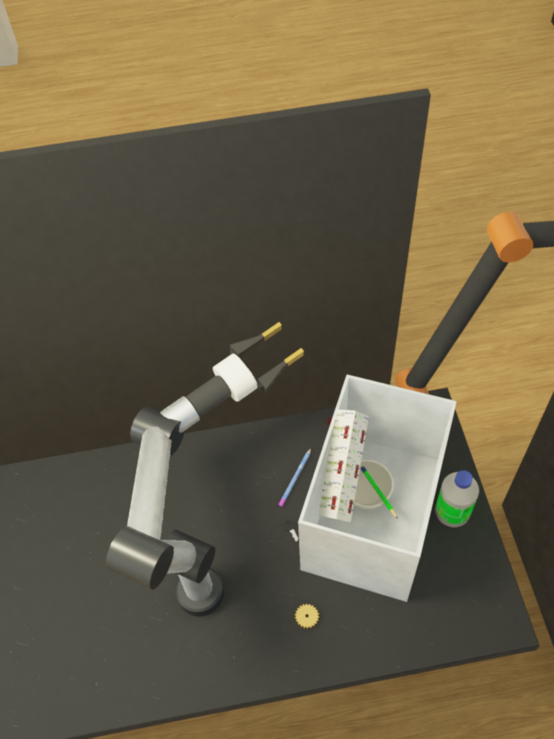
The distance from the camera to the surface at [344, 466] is 1.37 m.
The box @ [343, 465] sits 1.37 m from the camera.
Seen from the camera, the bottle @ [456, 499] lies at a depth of 1.43 m.
